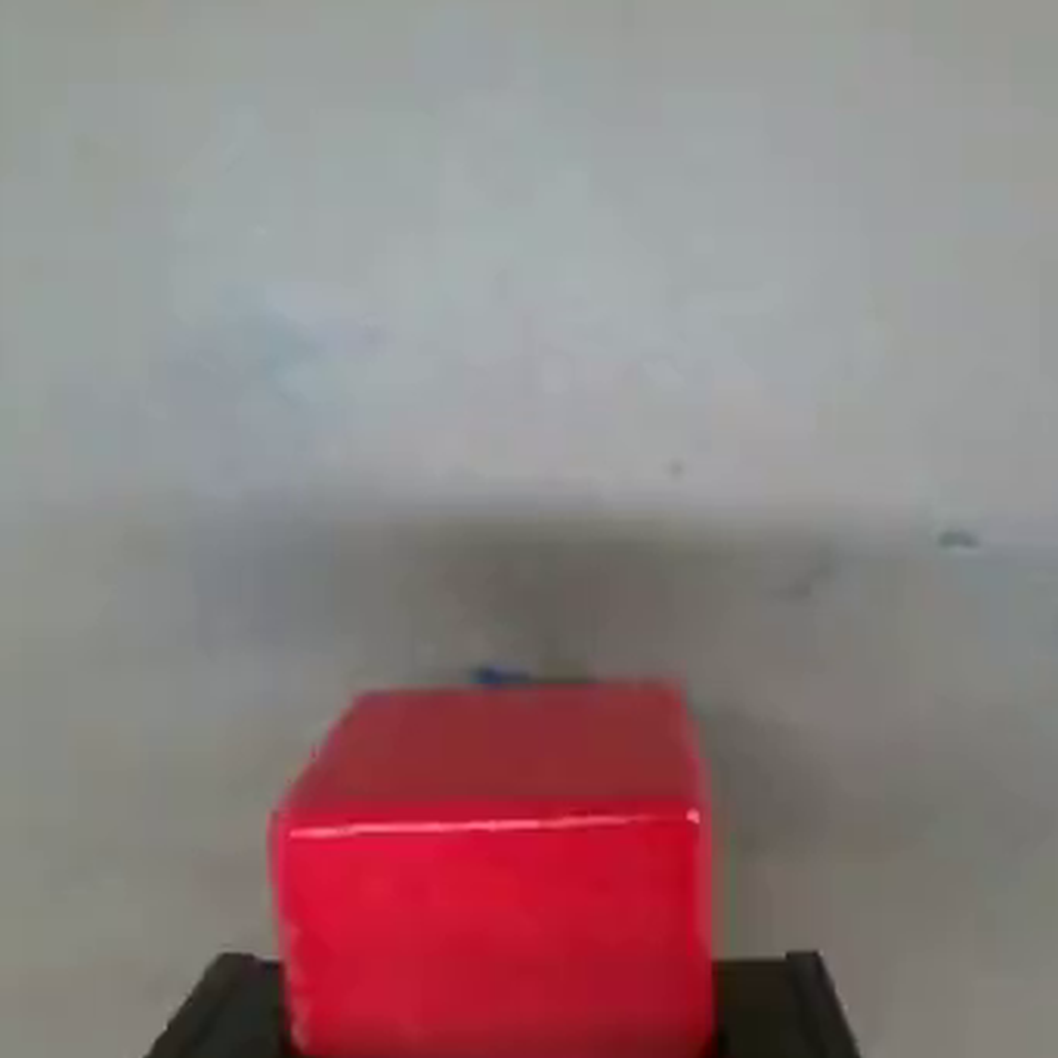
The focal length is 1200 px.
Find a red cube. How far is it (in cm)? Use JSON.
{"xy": [487, 849], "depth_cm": 11.9}
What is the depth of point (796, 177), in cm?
24.3
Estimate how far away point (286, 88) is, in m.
0.24
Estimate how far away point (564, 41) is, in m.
0.24
